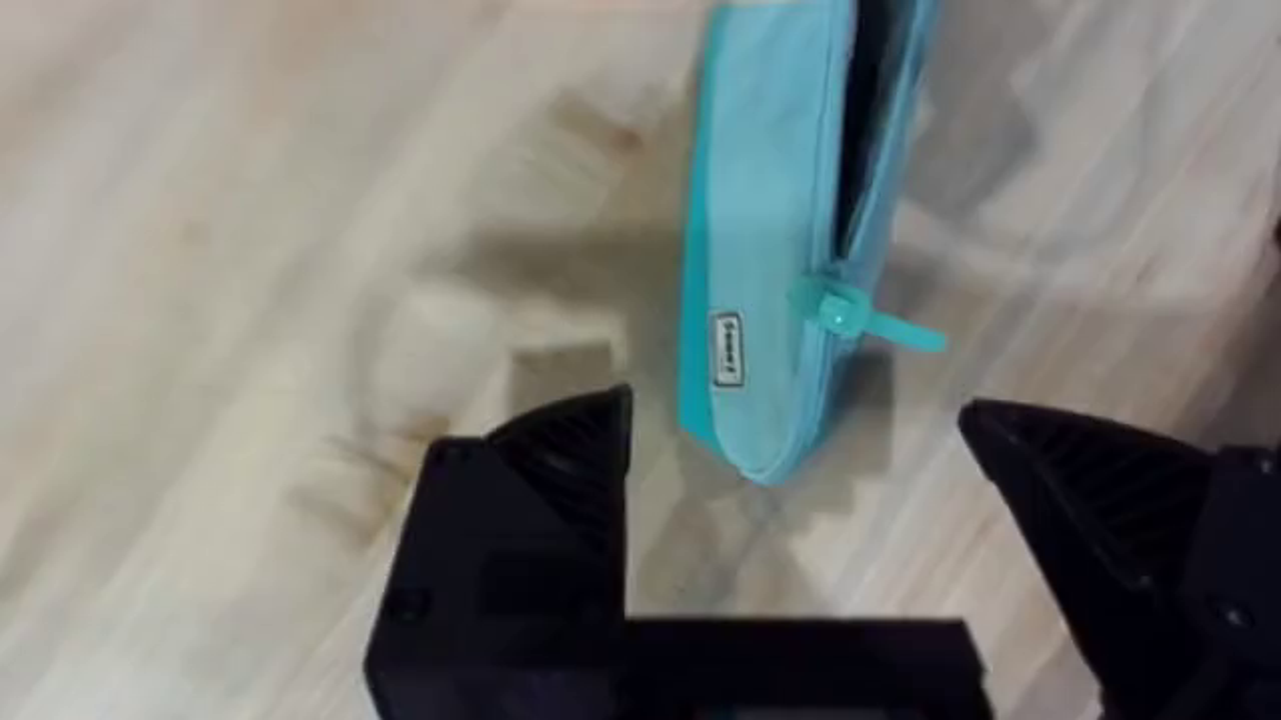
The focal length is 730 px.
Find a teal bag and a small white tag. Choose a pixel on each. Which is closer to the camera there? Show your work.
Teal bag: pixel (811, 63), depth ≈ 25.3 cm
Small white tag: pixel (727, 321), depth ≈ 29.0 cm
Compare the depths: 25.3 < 29.0
Answer: teal bag
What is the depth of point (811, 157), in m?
0.254
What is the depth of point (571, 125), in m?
0.328
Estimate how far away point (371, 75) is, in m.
0.316
